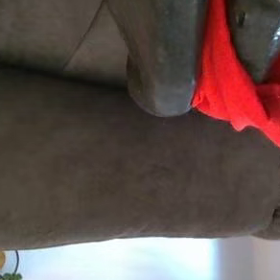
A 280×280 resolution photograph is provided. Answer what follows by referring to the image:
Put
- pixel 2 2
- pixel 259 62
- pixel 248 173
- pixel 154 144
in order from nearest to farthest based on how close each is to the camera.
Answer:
1. pixel 259 62
2. pixel 2 2
3. pixel 154 144
4. pixel 248 173

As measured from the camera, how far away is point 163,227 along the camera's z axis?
577 mm

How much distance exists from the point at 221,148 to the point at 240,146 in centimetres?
4.1

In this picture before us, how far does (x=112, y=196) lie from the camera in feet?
1.643

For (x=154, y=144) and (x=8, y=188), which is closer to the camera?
(x=8, y=188)

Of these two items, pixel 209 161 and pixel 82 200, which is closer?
pixel 82 200

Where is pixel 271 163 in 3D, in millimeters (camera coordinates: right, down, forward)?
(233, 43, 655)

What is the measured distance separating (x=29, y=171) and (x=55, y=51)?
0.491ft

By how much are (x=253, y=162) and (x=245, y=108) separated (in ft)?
1.895

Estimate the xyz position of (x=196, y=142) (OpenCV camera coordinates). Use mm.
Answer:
(83, 4, 554)

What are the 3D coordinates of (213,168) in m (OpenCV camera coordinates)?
(0.112, 0.043, 0.571)

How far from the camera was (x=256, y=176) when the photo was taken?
2.065 ft

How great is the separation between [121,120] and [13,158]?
0.137 metres

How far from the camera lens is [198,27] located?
0.188ft

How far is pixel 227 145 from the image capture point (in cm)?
58.6

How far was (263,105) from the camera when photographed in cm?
7.8

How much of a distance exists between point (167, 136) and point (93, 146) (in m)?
0.108

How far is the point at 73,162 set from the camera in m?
0.469

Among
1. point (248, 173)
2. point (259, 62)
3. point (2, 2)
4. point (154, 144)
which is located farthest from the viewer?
point (248, 173)

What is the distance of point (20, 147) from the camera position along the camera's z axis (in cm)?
44.4

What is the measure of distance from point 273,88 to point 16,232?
444 mm

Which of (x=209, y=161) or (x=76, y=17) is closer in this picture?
(x=76, y=17)

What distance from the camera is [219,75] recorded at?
0.066 m
